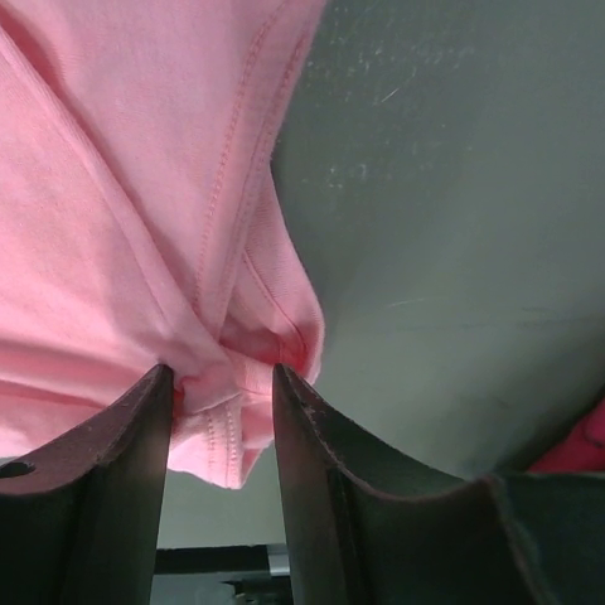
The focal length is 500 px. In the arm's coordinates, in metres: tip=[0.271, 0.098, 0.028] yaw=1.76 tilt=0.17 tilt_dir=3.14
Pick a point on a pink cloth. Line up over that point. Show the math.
Pink cloth: at (56, 219)
Where the gripper would land: (221, 371)
Gap right in the picture: about -0.042 m
Gap up in the picture: about 0.048 m
Picture right, in the arm's axes = (cos(yaw), sin(yaw)) = (cos(1.76), sin(1.76)) = (-0.188, 0.982)
Picture up, in the arm's axes = (-sin(yaw), cos(yaw)) = (-0.982, -0.188)
Move = gap right * picture right + gap up * picture up = -0.042 * (-0.188, 0.982) + 0.048 * (-0.982, -0.188) = (-0.039, -0.050) m
New position = tip + move = (0.271, 0.098) + (-0.039, -0.050) = (0.232, 0.048) m
Length of the move = sqrt((-0.039)^2 + (-0.050)^2) = 0.063 m
Lined up before moving (within 0.02 m)? 0.063 >= 0.02, so no
